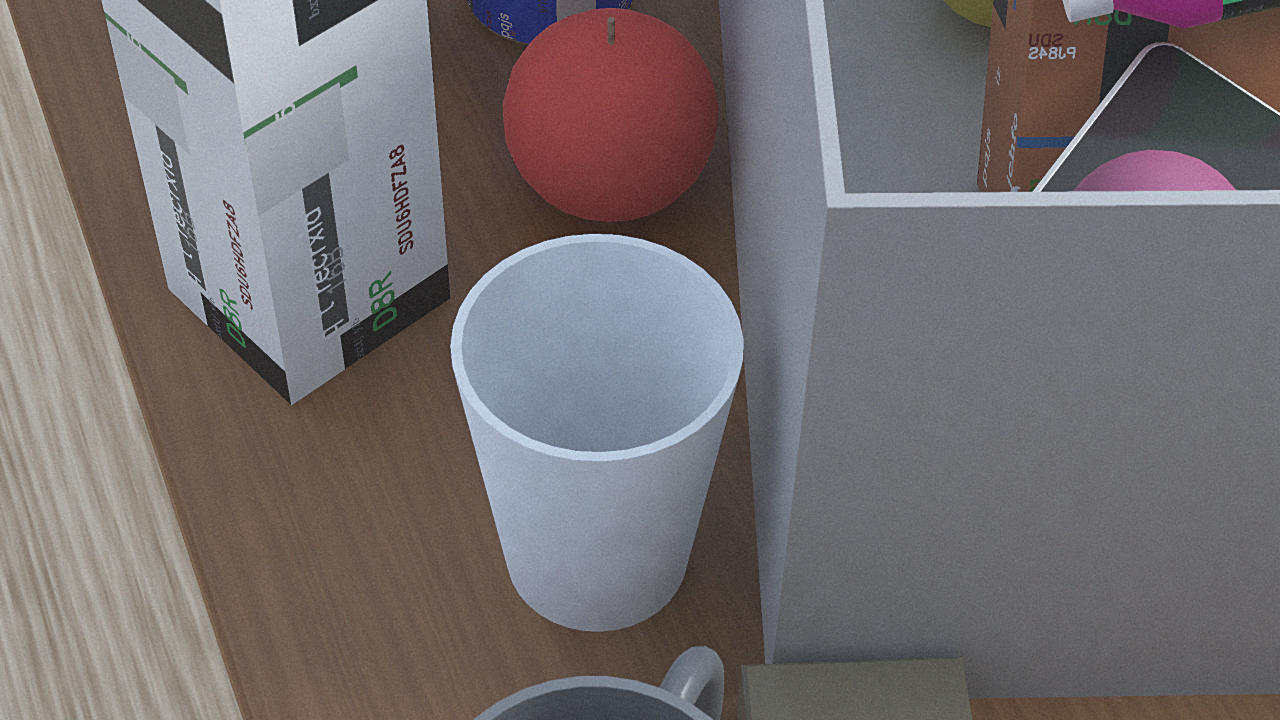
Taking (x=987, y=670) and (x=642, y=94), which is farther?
(x=642, y=94)

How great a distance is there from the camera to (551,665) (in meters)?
0.674

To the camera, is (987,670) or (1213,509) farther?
(987,670)

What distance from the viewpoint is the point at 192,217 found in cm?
70.6

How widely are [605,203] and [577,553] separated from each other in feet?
0.525

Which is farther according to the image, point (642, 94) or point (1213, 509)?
point (642, 94)

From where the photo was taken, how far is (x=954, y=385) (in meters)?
0.548

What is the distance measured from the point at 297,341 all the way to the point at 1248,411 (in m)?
0.308

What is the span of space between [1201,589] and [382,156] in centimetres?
27.9

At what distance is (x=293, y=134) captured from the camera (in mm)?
650

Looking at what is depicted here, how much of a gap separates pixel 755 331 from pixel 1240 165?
16.0 cm

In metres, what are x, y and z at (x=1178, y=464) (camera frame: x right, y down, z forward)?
(0.141, 0.027, 0.576)

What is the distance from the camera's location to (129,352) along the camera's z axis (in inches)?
29.47

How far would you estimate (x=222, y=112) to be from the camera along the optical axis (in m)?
0.637

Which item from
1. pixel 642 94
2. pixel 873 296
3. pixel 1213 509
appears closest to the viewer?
pixel 873 296

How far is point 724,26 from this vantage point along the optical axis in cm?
83.3

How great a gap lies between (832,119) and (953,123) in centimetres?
31.5

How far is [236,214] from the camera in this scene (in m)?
0.674

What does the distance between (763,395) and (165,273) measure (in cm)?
22.2

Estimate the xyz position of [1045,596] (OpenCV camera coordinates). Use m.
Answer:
(0.115, 0.067, 0.625)

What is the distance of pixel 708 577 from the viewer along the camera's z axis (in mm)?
694

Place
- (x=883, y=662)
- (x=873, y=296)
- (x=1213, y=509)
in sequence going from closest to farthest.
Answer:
(x=873, y=296) → (x=1213, y=509) → (x=883, y=662)

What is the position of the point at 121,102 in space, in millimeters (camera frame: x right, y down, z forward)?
(-194, -96, 823)
